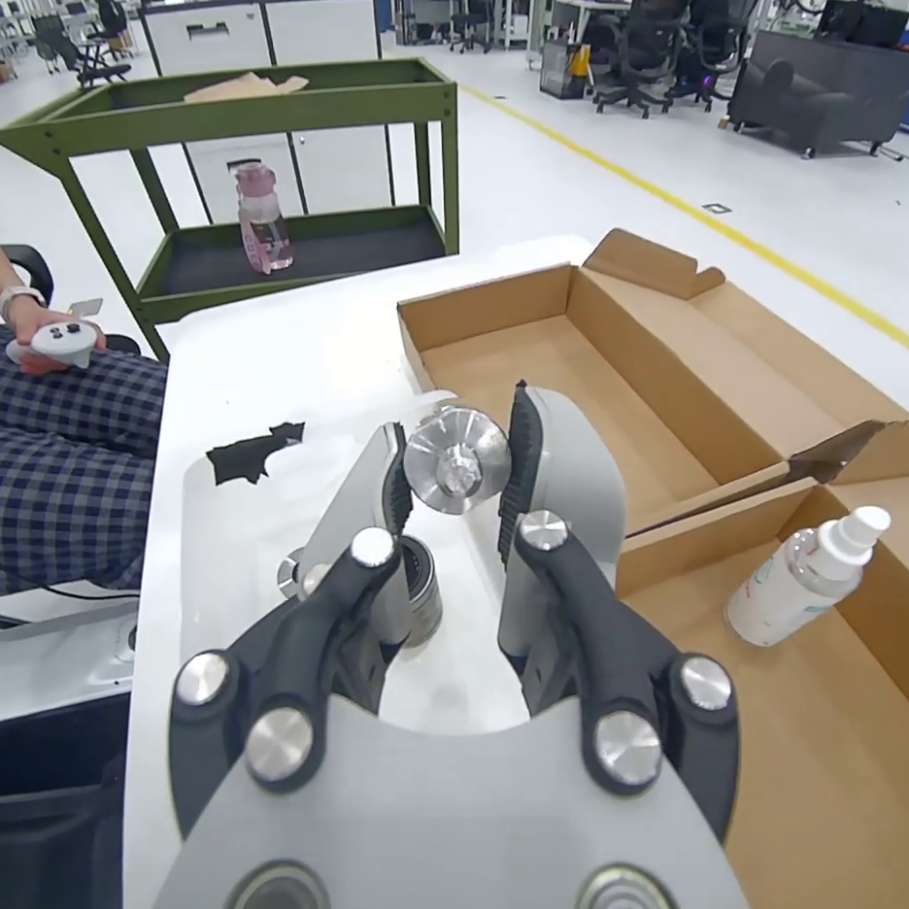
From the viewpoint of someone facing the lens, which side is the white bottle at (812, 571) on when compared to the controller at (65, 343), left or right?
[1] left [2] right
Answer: [1]
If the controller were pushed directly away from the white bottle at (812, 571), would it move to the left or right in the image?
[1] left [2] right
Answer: [1]
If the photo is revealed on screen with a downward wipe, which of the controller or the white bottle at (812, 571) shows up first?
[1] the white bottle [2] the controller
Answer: [2]
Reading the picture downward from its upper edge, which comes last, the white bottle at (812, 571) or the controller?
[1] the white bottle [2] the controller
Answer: [1]
